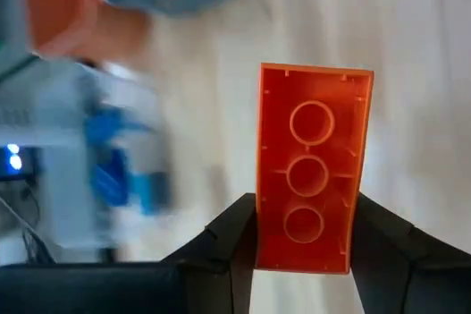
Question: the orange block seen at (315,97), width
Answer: about 3.1 centimeters

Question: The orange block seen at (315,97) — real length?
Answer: about 6.3 centimeters

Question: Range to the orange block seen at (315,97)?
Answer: about 8.4 centimeters

